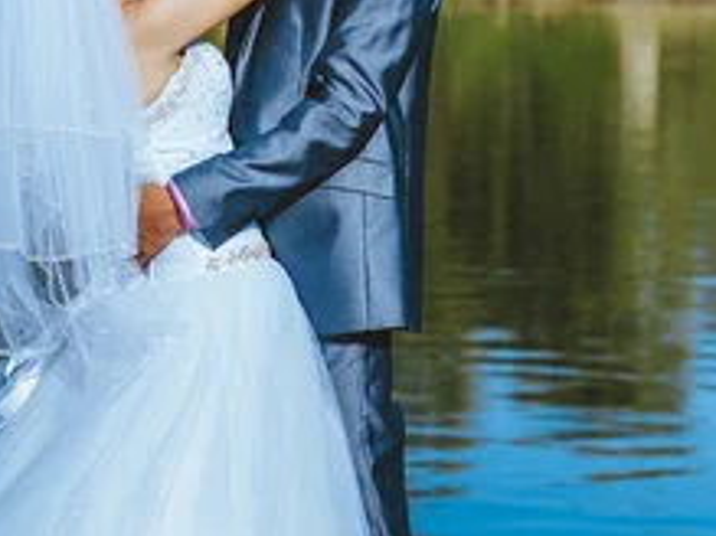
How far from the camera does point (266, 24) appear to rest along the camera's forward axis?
223 inches

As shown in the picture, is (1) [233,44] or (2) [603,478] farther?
(2) [603,478]

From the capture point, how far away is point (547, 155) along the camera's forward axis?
90.1 ft

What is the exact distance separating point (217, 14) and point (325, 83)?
0.24m

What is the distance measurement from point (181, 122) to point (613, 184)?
62.3 feet

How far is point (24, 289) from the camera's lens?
5650 mm

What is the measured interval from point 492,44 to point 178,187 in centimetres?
4415

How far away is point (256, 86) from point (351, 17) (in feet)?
0.87

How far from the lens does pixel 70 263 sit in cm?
563

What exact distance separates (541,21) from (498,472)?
48163mm

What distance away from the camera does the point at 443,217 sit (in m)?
22.0

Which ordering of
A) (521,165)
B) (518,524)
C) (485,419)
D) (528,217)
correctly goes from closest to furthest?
(518,524), (485,419), (528,217), (521,165)

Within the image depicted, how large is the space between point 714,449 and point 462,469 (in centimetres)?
110

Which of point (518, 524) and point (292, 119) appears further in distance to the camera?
point (518, 524)

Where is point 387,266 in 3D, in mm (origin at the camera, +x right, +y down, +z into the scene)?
(54, -3, 5652)

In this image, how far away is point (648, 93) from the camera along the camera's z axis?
36.4m

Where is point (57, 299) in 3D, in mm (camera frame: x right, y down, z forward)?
(-549, 57, 5637)

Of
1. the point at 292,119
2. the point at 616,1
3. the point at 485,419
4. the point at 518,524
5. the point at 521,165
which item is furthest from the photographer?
the point at 616,1

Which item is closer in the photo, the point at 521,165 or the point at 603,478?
the point at 603,478

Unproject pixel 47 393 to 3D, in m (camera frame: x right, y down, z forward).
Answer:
(-0.57, 0.23, 5.63)

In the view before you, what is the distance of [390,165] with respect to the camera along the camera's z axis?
5618 mm

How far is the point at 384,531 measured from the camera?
18.7 feet

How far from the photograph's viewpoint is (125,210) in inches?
217
